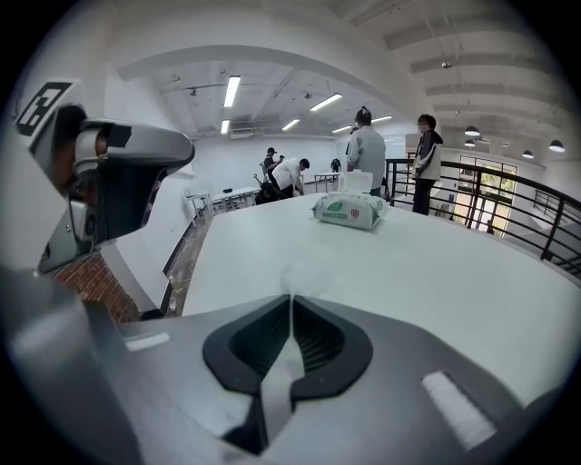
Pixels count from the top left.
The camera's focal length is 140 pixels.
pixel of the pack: column 351, row 211
